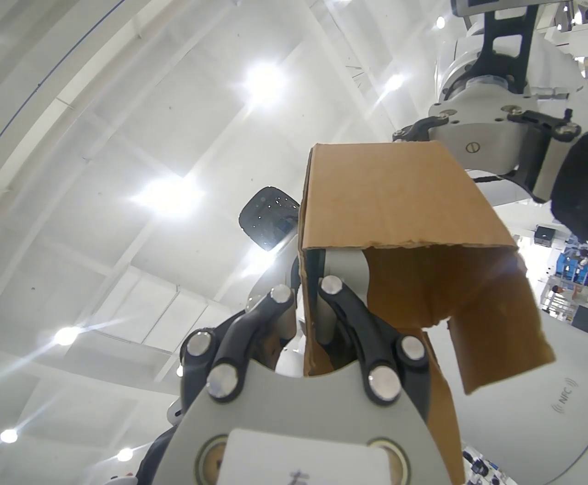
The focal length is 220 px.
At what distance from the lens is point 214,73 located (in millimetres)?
3294

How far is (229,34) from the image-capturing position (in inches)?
123.14

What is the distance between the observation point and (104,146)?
10.767 feet

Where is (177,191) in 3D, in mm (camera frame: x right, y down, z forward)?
(-2178, -747, 3775)

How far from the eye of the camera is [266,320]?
0.076 m

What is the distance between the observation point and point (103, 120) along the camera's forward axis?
3147 mm

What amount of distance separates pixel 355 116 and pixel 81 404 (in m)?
7.786

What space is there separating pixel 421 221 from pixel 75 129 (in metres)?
4.931

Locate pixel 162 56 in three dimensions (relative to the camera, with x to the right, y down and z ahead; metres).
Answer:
(-2.070, -2.629, 3.037)

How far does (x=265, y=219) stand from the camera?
55.9cm

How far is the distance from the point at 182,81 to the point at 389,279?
432.6 centimetres

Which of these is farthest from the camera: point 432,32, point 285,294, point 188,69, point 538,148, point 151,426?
point 151,426

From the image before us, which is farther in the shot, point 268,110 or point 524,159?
point 268,110

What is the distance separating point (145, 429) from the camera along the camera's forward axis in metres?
4.332

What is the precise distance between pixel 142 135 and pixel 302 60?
2854 millimetres

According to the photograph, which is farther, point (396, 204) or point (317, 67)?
point (317, 67)

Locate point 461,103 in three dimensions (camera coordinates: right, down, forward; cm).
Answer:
(12.2, -10.1, 16.5)

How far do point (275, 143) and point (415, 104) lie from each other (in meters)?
2.805

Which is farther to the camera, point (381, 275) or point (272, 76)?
point (272, 76)

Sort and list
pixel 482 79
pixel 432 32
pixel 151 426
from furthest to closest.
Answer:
1. pixel 151 426
2. pixel 432 32
3. pixel 482 79

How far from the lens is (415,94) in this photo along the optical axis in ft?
13.519

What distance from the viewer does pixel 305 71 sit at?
3.578 meters

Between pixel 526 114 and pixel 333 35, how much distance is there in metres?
4.625
